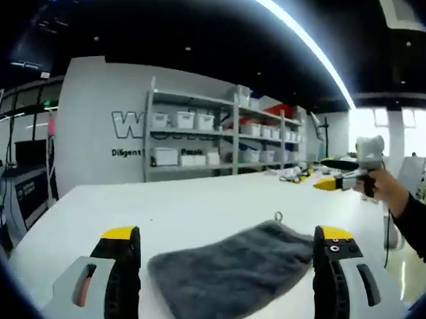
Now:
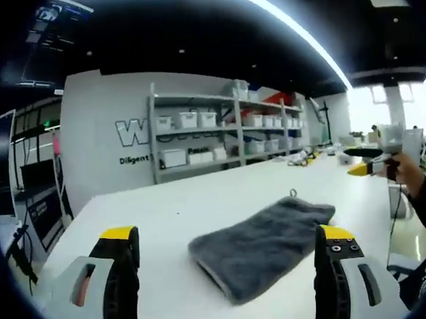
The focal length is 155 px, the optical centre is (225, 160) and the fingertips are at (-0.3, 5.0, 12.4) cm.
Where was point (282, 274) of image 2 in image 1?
[243, 316]
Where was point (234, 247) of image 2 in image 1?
[196, 274]
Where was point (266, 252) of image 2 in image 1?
[232, 287]
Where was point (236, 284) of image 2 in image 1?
out of view
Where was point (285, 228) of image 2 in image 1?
[261, 260]
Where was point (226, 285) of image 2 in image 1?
out of view
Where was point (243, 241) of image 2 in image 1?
[208, 269]
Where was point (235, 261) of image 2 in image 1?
[194, 291]
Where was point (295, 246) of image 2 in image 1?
[268, 285]
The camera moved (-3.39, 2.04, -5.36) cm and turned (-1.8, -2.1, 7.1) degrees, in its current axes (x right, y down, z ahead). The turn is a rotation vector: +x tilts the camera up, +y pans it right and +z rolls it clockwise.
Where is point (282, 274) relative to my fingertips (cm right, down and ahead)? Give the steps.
In image 1: (243, 316)
Lens distortion: too large to triangulate
Depth by eye: about 18.9 cm
Right of the camera: about 9.4 cm
Down from the camera: about 18.8 cm
From the fingertips = (right, down, depth) - fingertips = (9.4, 18.8, 18.9) - (-0.3, 5.0, 12.4) = (9.7, 13.8, 6.5) cm
Between the fingers? no
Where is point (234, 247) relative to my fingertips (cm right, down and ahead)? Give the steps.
In image 1: (196, 274)
Lens distortion: too large to triangulate
Depth by eye: about 26.2 cm
Right of the camera: about 1.8 cm
Down from the camera: about 16.6 cm
From the fingertips = (right, down, depth) - fingertips = (1.8, 16.6, 26.2) - (-0.3, 5.0, 12.4) = (2.1, 11.6, 13.8) cm
Between the fingers? no
